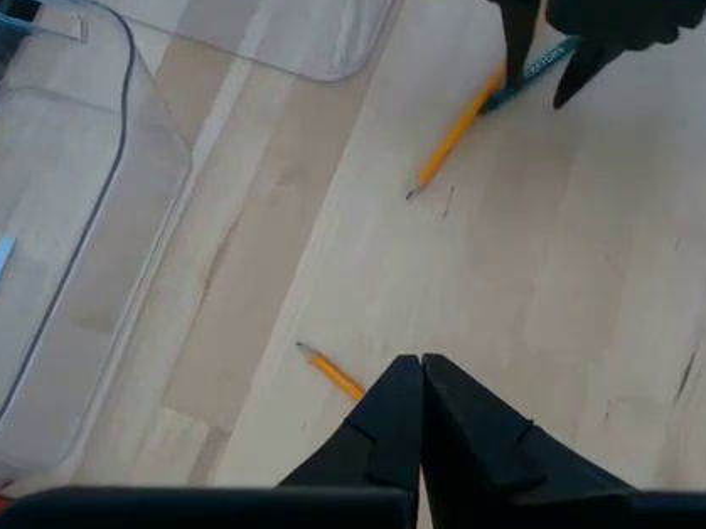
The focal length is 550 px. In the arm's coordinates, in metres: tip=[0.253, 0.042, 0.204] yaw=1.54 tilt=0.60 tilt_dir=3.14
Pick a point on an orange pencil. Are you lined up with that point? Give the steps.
Orange pencil: pixel (315, 358)
Going straight down, the gripper lands at: (396, 414)
Error right in the picture ~ -0.047 m
Error up in the picture ~ 0.033 m
Picture right, in the arm's axes = (cos(yaw), sin(yaw)) = (cos(1.54), sin(1.54)) = (0.031, 1.000)
Picture up, in the arm's axes = (-sin(yaw), cos(yaw)) = (-1.000, 0.031)
Move = error right * picture right + error up * picture up = -0.047 * (0.031, 1.000) + 0.033 * (-1.000, 0.031) = (-0.034, -0.046) m
Goal = tip + move = (0.253, 0.042) + (-0.034, -0.046) = (0.219, -0.004) m
Distance to move = sqrt((-0.034)**2 + (-0.046)**2) = 0.057 m
Lined up (within 0.02 m)? 0.057 >= 0.02, so no
